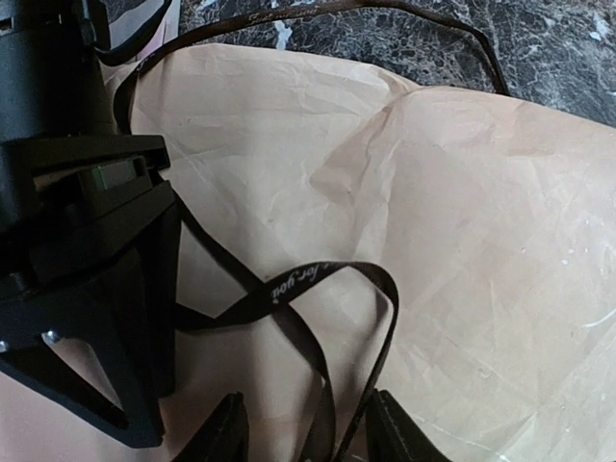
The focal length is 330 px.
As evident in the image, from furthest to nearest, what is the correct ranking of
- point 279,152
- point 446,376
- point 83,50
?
point 279,152, point 446,376, point 83,50

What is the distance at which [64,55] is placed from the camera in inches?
2.42

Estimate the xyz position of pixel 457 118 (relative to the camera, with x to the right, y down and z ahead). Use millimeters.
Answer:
(50, -36, 92)

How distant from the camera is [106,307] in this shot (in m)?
0.060

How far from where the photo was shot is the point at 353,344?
4.08 inches

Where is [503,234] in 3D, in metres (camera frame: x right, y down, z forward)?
(0.060, 0.001, 0.084)

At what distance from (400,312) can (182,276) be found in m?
0.083

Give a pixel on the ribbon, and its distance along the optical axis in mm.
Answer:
(327, 279), 107 mm

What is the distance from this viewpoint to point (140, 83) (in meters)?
0.123

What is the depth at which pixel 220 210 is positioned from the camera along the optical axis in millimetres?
118

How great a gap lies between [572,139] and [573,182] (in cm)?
1.6

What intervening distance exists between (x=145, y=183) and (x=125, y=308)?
38mm

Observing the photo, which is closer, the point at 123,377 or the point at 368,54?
the point at 123,377

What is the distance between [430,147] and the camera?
3.70 inches

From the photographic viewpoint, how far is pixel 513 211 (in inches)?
3.26

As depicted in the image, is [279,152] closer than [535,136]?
No

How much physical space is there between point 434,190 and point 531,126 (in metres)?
0.041

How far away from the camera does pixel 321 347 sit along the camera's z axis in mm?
107
